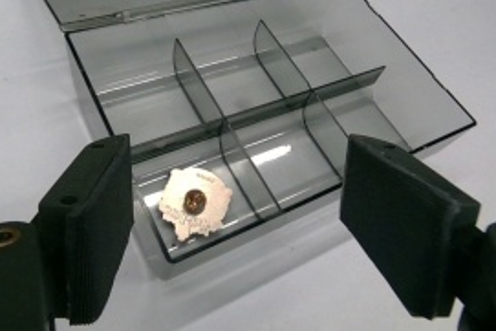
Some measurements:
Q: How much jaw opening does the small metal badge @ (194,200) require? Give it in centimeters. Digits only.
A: 3.2
